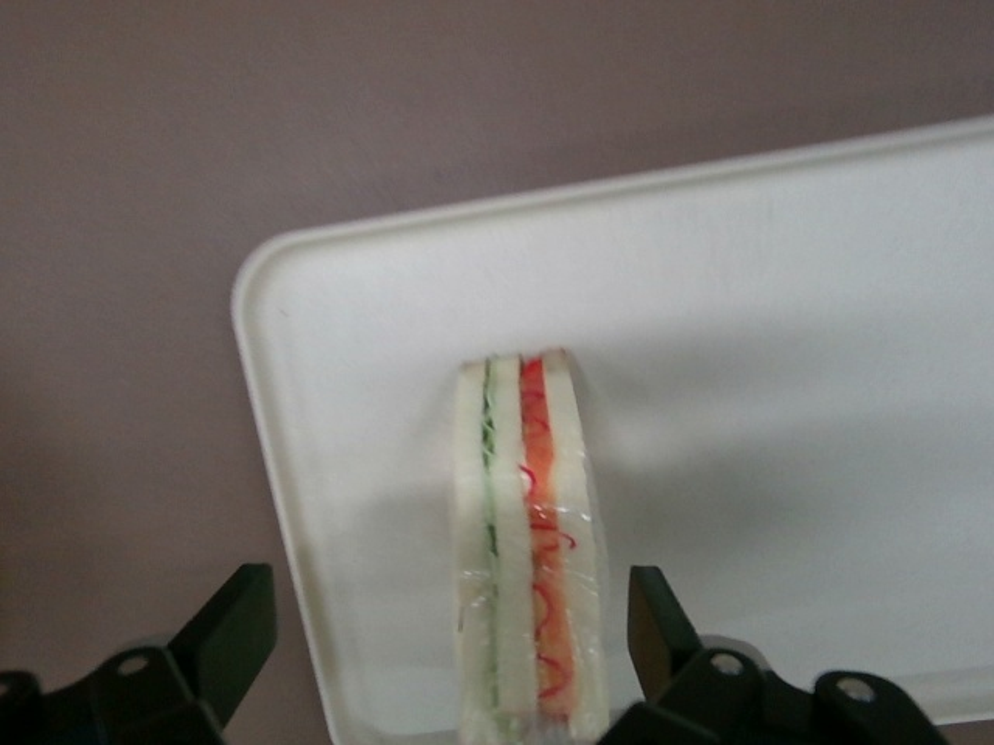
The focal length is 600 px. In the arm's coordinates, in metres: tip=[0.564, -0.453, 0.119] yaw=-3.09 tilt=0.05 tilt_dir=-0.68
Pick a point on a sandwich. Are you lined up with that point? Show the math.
Sandwich: at (527, 526)
Going straight down, the gripper lands at: (473, 498)
Error right in the picture ≈ 0.020 m
Error up in the picture ≈ -0.007 m
Picture right, in the arm's axes = (cos(yaw), sin(yaw)) = (cos(-3.09), sin(-3.09)) = (-0.999, -0.052)
Picture up, in the arm's axes = (-sin(yaw), cos(yaw)) = (0.052, -0.999)
Move = error right · picture right + error up · picture up = 0.020 · (-0.999, -0.052) + (-0.007) · (0.052, -0.999) = (-0.020, 0.006) m
Target = tip + move = (0.564, -0.453) + (-0.020, 0.006) = (0.544, -0.447) m
Distance to move = √((-0.020)² + 0.006²) = 0.021 m
Lined up (within 0.02 m)? 0.021 ≥ 0.02, so no
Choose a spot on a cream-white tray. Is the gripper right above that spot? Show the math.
Cream-white tray: at (775, 388)
Going straight down, the gripper lands at: (473, 498)
Error right in the picture ≈ 0.131 m
Error up in the picture ≈ 0.032 m
Picture right, in the arm's axes = (cos(yaw), sin(yaw)) = (cos(-3.09), sin(-3.09)) = (-0.999, -0.052)
Picture up, in the arm's axes = (-sin(yaw), cos(yaw)) = (0.052, -0.999)
Move = error right · picture right + error up · picture up = 0.131 · (-0.999, -0.052) + 0.032 · (0.052, -0.999) = (-0.129, -0.039) m
Target = tip + move = (0.564, -0.453) + (-0.129, -0.039) = (0.435, -0.492) m
Distance to move = √((-0.129)² + (-0.039)²) = 0.135 m
Lined up (within 0.02 m)? 0.135 ≥ 0.02, so no
